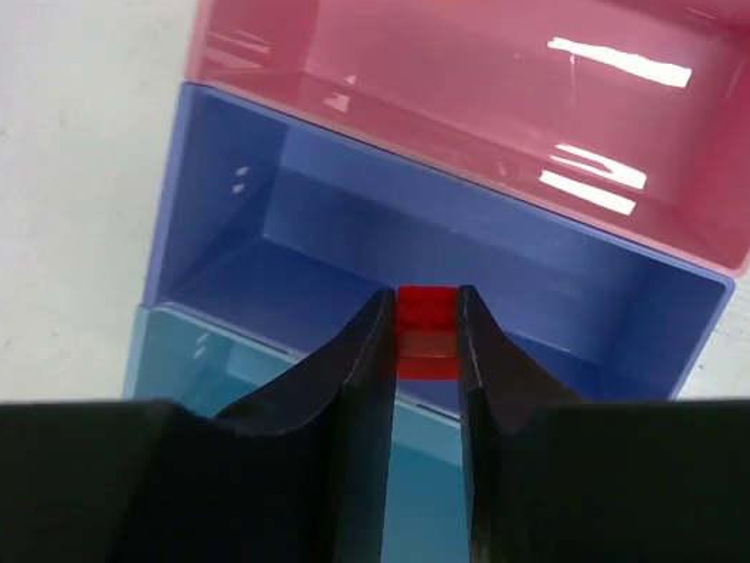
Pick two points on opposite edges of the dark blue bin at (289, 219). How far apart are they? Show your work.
Real size ≈ 16.5 cm
Edges: (163, 192), (691, 366)
Size in pixels = √((691 - 163)² + (366 - 192)²) = 556 px
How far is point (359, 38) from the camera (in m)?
0.22
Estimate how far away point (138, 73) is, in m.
0.24
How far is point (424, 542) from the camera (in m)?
0.22
